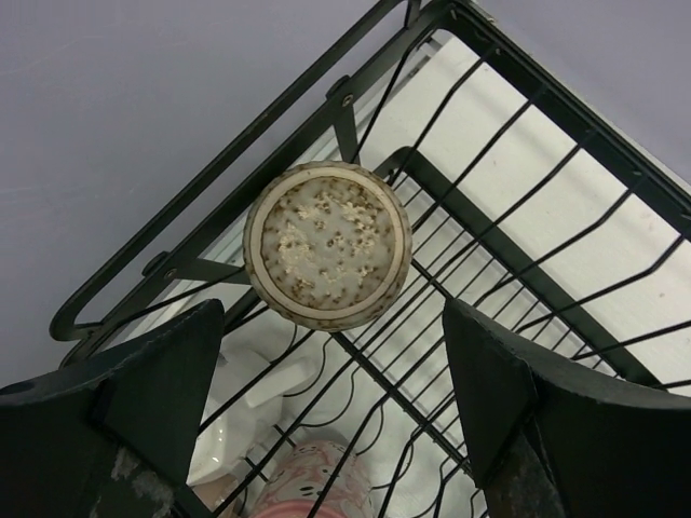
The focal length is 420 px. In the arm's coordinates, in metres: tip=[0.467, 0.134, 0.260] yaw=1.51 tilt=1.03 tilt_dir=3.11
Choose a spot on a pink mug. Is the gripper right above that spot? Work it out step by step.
Pink mug: pixel (294, 488)
Where the gripper would land: (331, 332)
Error right in the picture ≈ -0.034 m
Error up in the picture ≈ -0.095 m
Picture right, in the arm's axes = (cos(yaw), sin(yaw)) = (cos(1.51), sin(1.51)) = (0.061, 0.998)
Picture up, in the arm's axes = (-sin(yaw), cos(yaw)) = (-0.998, 0.061)
Move = error right × picture right + error up × picture up = -0.034 × (0.061, 0.998) + (-0.095) × (-0.998, 0.061) = (0.093, -0.040) m
Target = tip + move = (0.467, 0.134) + (0.093, -0.040) = (0.560, 0.094) m
Distance to move = √(0.093² + (-0.040)²) = 0.101 m
Lined up (within 0.02 m)? 0.101 ≥ 0.02, so no
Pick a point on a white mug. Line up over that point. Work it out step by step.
White mug: pixel (245, 423)
Where the gripper would land: (331, 332)
Error right in the picture ≈ -0.065 m
Error up in the picture ≈ -0.055 m
Picture right, in the arm's axes = (cos(yaw), sin(yaw)) = (cos(1.51), sin(1.51)) = (0.061, 0.998)
Picture up, in the arm's axes = (-sin(yaw), cos(yaw)) = (-0.998, 0.061)
Move = error right × picture right + error up × picture up = -0.065 × (0.061, 0.998) + (-0.055) × (-0.998, 0.061) = (0.051, -0.068) m
Target = tip + move = (0.467, 0.134) + (0.051, -0.068) = (0.518, 0.066) m
Distance to move = √(0.051² + (-0.068)²) = 0.085 m
Lined up before moving (within 0.02 m)? 0.085 ≥ 0.02, so no
